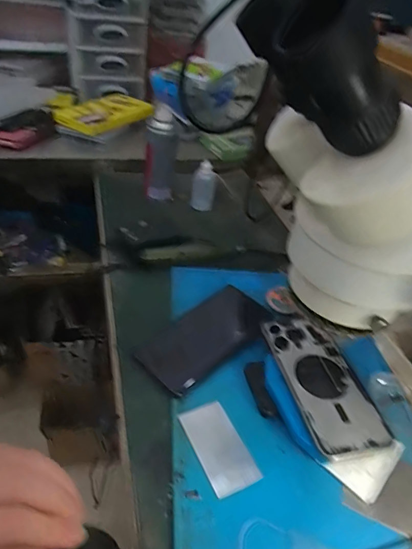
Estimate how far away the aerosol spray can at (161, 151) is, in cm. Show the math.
Edge pixels: (164, 103), (159, 201)
Actual size ≈ 16.5 cm
Size in pixels = √((164 − 159)² + (201 − 103)²) = 98 px
Focal length ≈ 400 px
Depth = focal length × actual size / size in pixels = 400 × 16.5 / 98 = 67.3 cm
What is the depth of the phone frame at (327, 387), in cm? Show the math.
Edge pixels: (280, 319), (360, 451)
Actual size ≈ 15.7 cm
Size in pixels = √((360 − 280)² + (451 − 319)²) = 154 px
Depth = focal length × actual size / size in pixels = 400 × 15.7 / 154 = 40.8 cm
